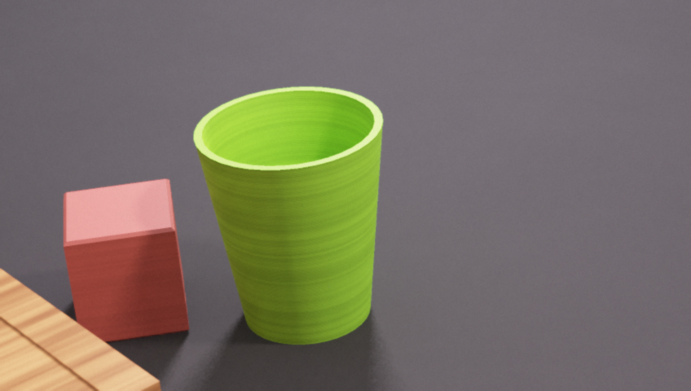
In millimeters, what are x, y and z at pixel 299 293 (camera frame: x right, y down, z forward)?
(-17, 37, 659)

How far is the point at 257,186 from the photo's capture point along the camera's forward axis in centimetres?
63.3

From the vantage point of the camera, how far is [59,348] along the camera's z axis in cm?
36.9

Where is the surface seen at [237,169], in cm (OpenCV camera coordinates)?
(-3.9, -0.9, 63.2)

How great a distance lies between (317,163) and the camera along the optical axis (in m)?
0.63

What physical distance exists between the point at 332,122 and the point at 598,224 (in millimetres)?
130

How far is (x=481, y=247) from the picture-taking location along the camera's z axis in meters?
0.73

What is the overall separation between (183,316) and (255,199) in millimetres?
73

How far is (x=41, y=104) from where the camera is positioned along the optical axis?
2.947 feet

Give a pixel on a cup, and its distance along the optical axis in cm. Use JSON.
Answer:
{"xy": [297, 210], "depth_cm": 63.7}

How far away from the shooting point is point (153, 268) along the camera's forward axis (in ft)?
2.21

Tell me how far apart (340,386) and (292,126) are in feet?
0.36

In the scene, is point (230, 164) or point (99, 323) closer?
point (230, 164)

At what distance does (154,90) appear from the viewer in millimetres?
902

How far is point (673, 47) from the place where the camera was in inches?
35.29

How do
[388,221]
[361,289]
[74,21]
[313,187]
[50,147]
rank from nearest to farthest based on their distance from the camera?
[313,187]
[361,289]
[388,221]
[50,147]
[74,21]

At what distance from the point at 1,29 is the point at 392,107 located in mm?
265

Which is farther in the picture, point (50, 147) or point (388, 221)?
point (50, 147)
